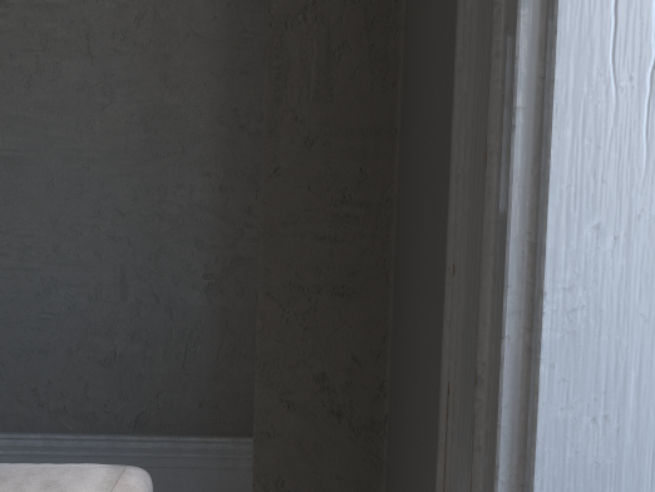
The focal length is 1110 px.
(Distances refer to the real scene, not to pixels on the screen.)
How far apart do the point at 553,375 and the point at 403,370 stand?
29.9 inches

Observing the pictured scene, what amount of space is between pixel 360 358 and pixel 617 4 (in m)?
0.98

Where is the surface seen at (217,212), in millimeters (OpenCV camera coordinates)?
(-452, -135, 4656)

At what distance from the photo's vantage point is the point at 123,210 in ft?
15.2

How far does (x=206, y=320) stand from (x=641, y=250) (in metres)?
4.01

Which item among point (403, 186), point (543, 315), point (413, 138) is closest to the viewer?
point (543, 315)

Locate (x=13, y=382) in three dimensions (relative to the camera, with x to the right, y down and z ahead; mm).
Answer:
(-1289, 563, 4635)

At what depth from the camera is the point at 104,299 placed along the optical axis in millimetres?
4643

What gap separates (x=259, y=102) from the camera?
465 cm

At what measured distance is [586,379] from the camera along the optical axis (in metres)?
0.73

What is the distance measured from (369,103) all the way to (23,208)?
3255 millimetres

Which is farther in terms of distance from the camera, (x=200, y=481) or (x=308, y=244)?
(x=200, y=481)

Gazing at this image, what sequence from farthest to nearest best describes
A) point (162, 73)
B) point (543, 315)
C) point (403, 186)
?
point (162, 73), point (403, 186), point (543, 315)

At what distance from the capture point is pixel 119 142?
4628mm

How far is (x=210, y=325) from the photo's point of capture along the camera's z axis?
4666mm

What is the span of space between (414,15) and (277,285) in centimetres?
43

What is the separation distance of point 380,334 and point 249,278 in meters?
3.06

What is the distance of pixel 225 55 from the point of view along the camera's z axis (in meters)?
4.64

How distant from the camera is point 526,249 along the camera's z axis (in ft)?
2.44

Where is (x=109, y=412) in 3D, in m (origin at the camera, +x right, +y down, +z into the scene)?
(-0.90, 0.69, 4.66)

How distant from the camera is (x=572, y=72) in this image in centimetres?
72

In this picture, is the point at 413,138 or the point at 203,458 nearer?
the point at 413,138

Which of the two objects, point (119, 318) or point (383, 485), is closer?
point (383, 485)
